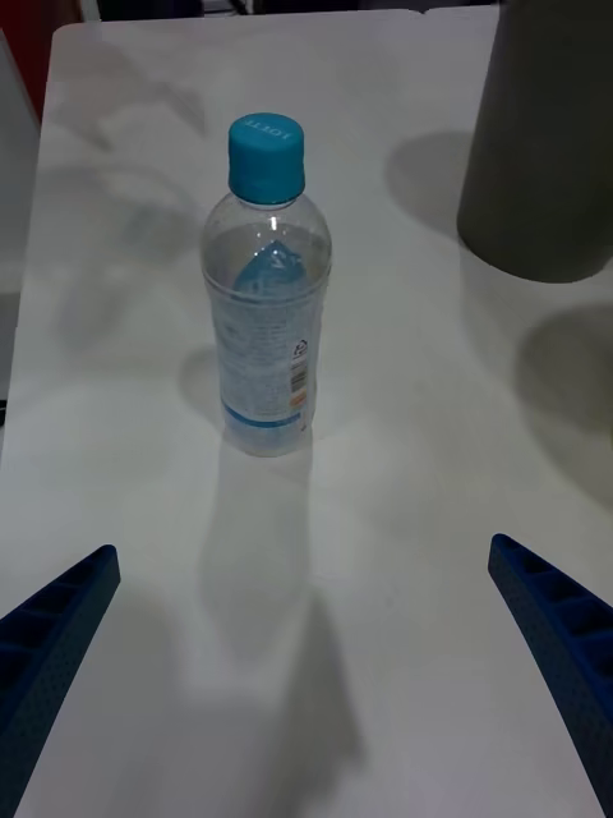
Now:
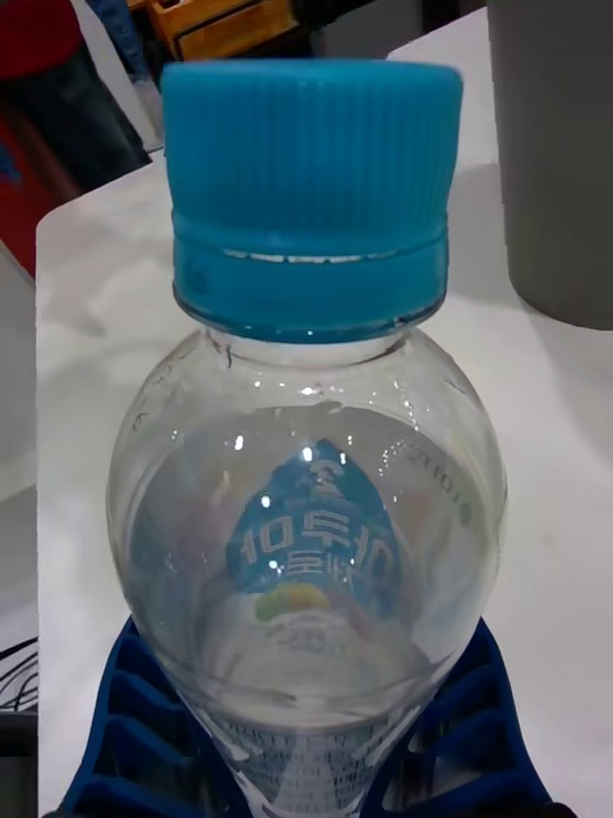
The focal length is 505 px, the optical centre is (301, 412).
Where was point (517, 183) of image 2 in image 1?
[484, 138]
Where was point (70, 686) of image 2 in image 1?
[44, 390]
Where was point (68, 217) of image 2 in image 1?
[88, 35]
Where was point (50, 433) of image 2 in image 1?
[48, 214]
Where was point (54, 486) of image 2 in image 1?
[47, 254]
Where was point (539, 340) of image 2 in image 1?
[461, 266]
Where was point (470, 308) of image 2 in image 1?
[421, 230]
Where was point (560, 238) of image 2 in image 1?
[498, 189]
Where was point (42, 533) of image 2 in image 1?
[31, 285]
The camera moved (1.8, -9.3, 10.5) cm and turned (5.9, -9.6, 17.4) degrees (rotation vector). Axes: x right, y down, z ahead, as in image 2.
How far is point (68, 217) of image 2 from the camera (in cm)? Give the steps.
In image 1: (88, 35)
Lens distortion: too large to triangulate
Depth by eye ≈ 73.7 cm
